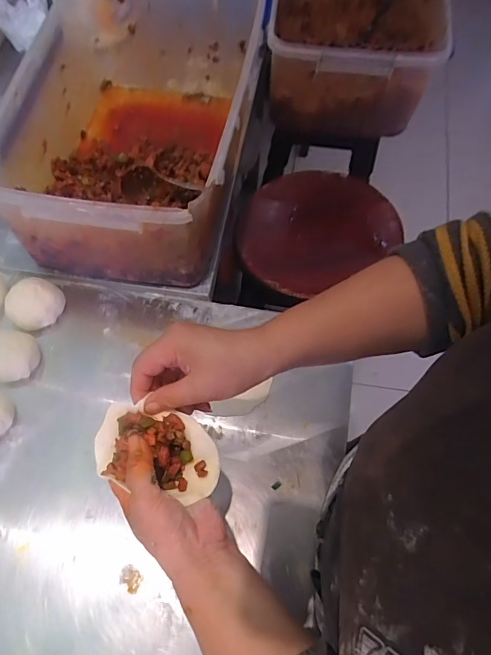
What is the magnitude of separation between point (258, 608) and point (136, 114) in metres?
0.793

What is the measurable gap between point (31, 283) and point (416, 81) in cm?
72.3

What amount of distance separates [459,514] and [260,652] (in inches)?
6.42

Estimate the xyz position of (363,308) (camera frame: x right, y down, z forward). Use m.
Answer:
(0.088, -0.008, 0.352)

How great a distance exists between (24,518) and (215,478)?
0.280 meters

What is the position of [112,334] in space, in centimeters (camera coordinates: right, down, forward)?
(-19.0, 1.7, 61.1)

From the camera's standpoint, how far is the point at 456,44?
80.9cm

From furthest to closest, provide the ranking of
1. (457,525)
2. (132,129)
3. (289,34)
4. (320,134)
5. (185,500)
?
(289,34) → (320,134) → (132,129) → (185,500) → (457,525)

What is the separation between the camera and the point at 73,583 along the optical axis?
0.423 meters

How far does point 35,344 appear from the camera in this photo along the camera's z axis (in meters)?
0.575

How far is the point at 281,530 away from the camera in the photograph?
47.5cm

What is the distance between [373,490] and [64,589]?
383mm

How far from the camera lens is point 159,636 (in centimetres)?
39.9

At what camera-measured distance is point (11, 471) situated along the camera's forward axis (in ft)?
1.616

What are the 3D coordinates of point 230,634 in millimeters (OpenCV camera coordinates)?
(-10, 210, 259)

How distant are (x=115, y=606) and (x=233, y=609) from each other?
224mm

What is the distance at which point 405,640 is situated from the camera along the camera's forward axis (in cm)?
16.9

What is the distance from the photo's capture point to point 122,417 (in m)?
0.366

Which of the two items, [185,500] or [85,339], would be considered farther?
[85,339]

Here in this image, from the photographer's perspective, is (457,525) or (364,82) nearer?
(457,525)

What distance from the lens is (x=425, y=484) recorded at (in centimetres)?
21.7

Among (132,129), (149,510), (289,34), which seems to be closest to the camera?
(149,510)
